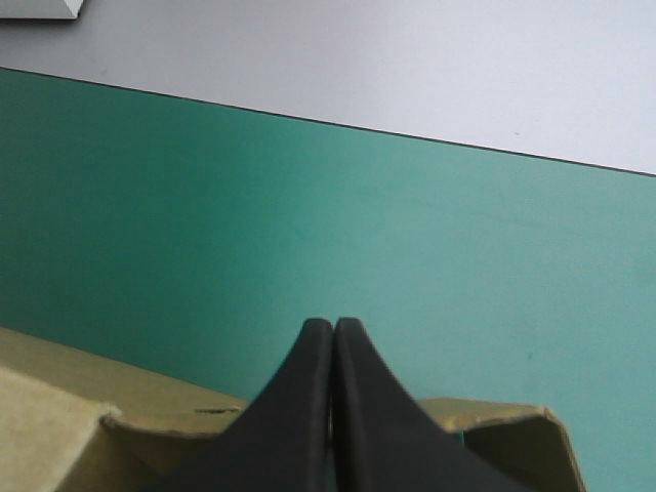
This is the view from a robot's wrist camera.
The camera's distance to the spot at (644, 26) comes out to 385 mm.
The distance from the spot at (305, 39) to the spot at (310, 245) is 178 mm.
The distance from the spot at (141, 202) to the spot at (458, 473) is 328 mm.
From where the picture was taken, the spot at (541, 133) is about 352 mm away.
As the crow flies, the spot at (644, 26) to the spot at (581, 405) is 288 mm.
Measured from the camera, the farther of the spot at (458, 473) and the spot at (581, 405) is the spot at (581, 405).
